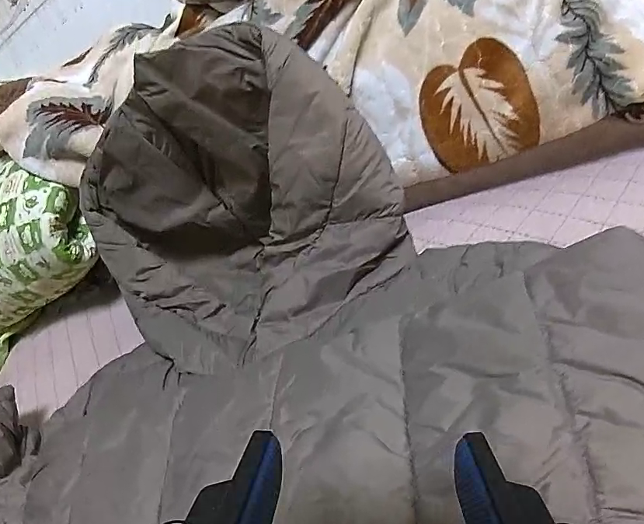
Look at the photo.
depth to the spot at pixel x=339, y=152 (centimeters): 32.3
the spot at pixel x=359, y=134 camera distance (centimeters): 32.6
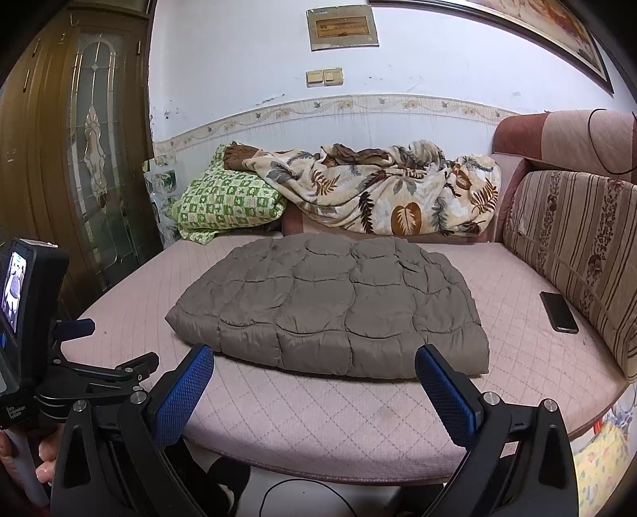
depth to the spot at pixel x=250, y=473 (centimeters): 49.5
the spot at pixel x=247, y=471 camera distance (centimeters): 49.4
